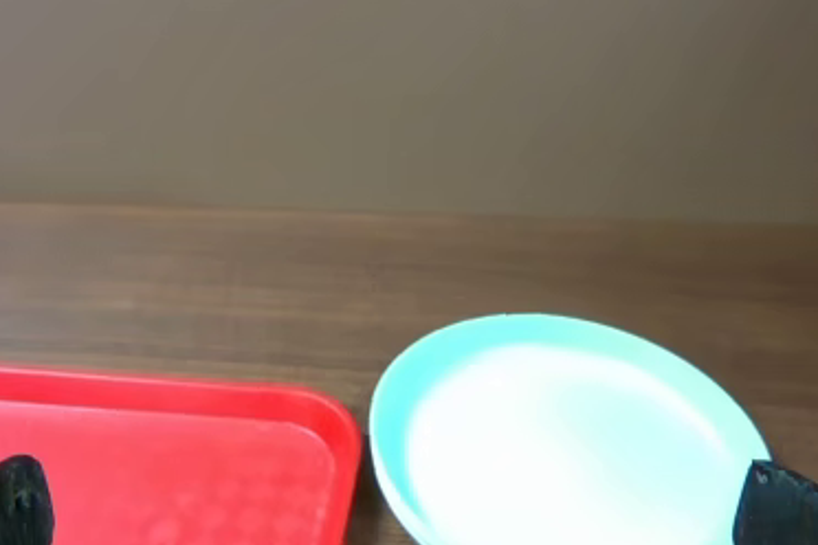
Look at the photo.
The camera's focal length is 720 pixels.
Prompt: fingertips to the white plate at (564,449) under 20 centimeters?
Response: No.

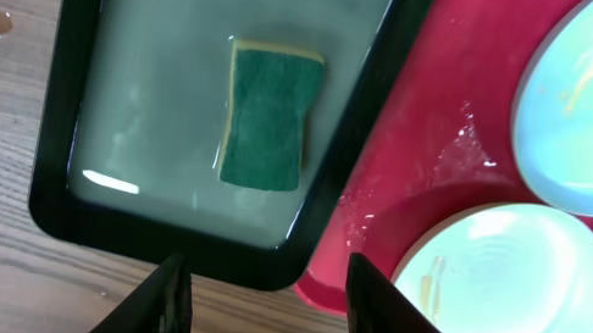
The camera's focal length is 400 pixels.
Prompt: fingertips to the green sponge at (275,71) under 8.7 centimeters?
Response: No.

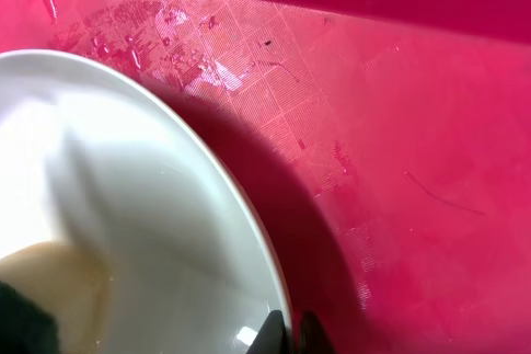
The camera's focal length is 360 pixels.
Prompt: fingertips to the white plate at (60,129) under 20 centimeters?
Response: Yes.

